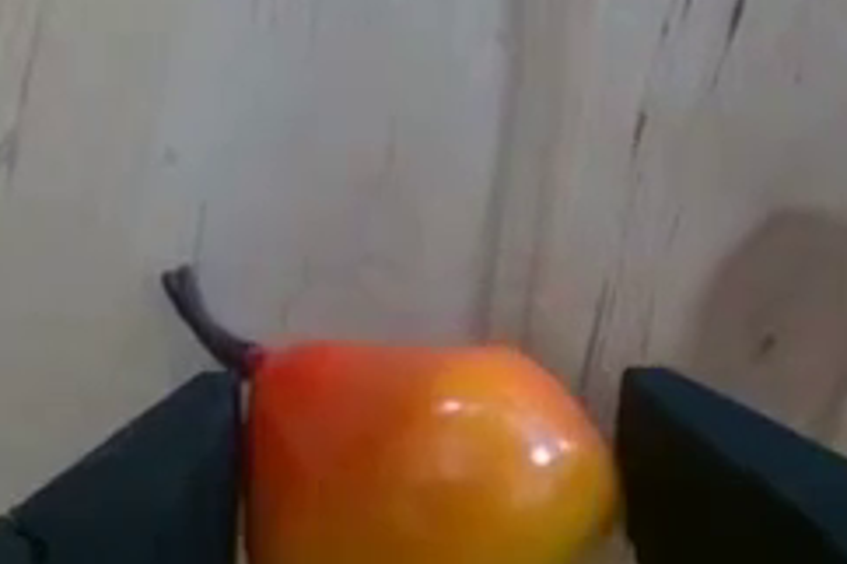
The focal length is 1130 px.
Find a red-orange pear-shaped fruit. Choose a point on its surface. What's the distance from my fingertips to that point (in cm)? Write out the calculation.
Where the fingertips would meet: at (451, 408), depth ≈ 10.9 cm
Red-orange pear-shaped fruit: at (432, 492), depth ≈ 8.9 cm
Ahead = object depth − fingertip depth = 8.9 − 10.9 = -2.0 cm
Right of the fingertips ≈ -0.3 cm
Down from the fingertips ≈ 0.3 cm
Total distance = √(ahead² + right² + down²) = √((-2.0)² + (-0.3)² + 0.3²) = 2.0 cm
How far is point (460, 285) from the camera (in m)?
0.117
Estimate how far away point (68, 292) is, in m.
0.121
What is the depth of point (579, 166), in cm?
11.7
